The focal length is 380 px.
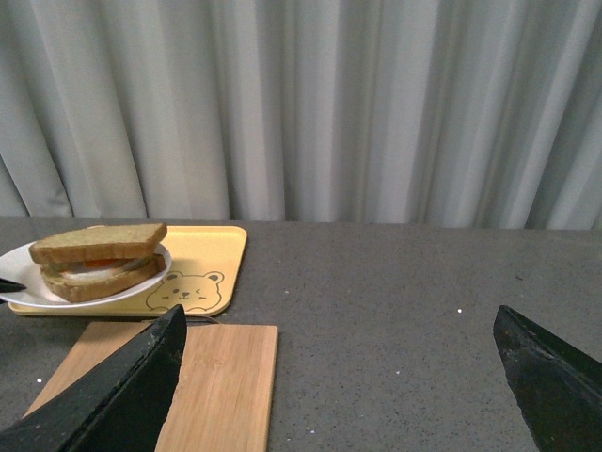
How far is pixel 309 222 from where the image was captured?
2.414 feet

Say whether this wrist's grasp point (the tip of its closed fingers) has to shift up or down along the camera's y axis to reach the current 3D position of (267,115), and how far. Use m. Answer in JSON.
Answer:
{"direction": "up", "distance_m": 0.218}

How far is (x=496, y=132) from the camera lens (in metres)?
0.644

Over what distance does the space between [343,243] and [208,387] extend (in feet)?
1.182

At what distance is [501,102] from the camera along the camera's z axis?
0.614 meters

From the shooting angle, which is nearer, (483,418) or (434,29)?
(483,418)

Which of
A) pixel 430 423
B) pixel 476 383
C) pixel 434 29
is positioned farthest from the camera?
pixel 434 29

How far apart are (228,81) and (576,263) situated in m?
0.651

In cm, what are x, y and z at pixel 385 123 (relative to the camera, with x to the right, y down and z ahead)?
(14.7, -18.8, 65.9)

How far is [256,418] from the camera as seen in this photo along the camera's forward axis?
1.145ft

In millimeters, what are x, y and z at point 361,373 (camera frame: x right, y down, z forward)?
(68, 161, 422)

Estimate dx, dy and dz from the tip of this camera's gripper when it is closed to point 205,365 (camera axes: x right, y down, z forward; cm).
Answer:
(-11.2, 12.4, 30.6)

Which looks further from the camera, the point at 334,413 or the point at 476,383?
the point at 476,383

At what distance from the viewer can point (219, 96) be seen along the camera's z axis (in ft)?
2.101

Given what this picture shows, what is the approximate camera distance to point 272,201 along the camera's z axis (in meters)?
0.718

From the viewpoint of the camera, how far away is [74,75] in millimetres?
581

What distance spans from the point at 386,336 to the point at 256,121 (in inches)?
15.91

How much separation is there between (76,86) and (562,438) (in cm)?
71.1

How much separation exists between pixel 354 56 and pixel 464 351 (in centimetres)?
47.2

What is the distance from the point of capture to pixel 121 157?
2.201 ft

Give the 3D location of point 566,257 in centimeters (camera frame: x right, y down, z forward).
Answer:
(45.0, 4.5, 62.9)

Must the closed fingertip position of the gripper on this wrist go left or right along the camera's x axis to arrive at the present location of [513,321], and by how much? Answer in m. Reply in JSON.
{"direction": "right", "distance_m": 0.045}

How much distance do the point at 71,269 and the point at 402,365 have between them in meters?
0.413

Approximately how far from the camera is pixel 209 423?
34.5cm

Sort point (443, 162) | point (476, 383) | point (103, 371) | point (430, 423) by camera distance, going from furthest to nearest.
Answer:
point (443, 162)
point (476, 383)
point (430, 423)
point (103, 371)

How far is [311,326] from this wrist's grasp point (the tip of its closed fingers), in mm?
399

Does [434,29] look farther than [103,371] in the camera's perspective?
Yes
